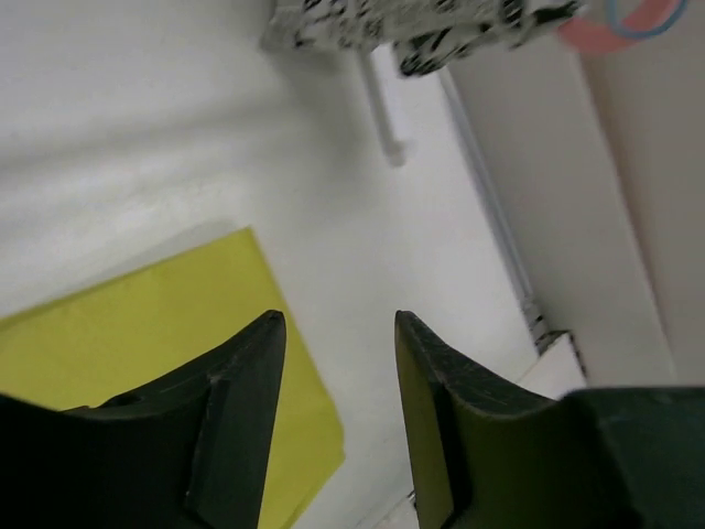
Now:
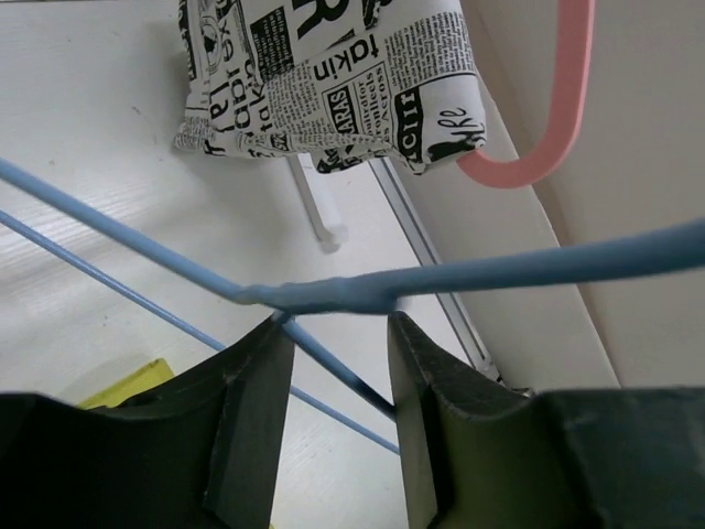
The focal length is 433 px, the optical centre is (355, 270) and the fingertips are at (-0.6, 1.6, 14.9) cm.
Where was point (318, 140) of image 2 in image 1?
[414, 23]
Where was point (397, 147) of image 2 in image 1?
[498, 17]
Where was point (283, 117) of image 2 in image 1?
[382, 1]
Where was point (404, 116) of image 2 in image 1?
out of view
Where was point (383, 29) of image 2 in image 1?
out of view
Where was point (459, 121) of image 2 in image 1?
out of view
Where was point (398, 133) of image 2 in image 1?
[500, 4]
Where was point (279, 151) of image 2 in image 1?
[371, 38]
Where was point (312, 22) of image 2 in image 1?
out of view
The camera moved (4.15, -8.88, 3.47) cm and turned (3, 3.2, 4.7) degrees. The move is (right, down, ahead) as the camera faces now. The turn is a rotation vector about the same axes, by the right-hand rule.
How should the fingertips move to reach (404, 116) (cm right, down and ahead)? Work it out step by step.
Same point in image 1: out of view, so can't triangulate
Estimated depth ≈ 27.1 cm
Right of the camera = (x − centre x) × depth ÷ focal length = (404 − 355) × 27.1 ÷ 433 = 3.1 cm
Down from the camera = (y − centre y) × depth ÷ focal length = (116 − 270) × 27.1 ÷ 433 = -9.6 cm
Offset = (right, down, depth) − fingertips = (3.1, -9.6, 27.1) − (-0.6, 1.6, 14.9) = (3.7, -11.2, 12.2) cm
Would closing now pinch that exact spot? no
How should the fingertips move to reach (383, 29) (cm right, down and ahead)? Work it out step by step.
Same point in image 1: out of view, so can't triangulate
Estimated depth ≈ 26.6 cm
Right of the camera ≈ 1.8 cm
Down from the camera ≈ -15.0 cm
Offset = (right, down, depth) − fingertips = (1.8, -15.0, 26.6) − (-0.6, 1.6, 14.9) = (2.4, -16.6, 11.7) cm
Would closing now pinch that exact spot? no
